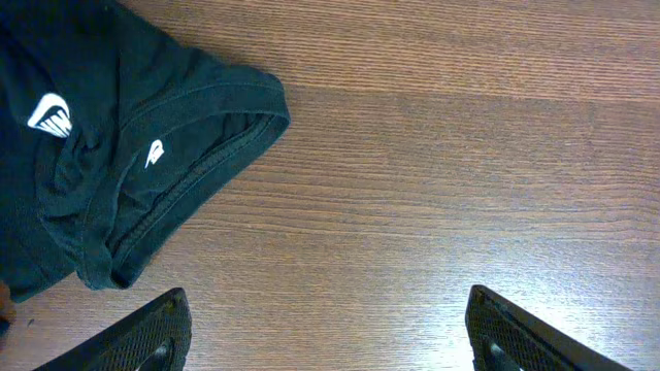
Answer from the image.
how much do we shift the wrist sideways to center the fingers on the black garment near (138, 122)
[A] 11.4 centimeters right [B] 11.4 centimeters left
B

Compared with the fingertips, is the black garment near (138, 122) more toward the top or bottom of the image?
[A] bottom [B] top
B

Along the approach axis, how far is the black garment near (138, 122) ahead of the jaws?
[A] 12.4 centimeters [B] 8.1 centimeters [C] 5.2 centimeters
A

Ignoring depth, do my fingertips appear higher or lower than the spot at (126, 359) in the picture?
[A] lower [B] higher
B

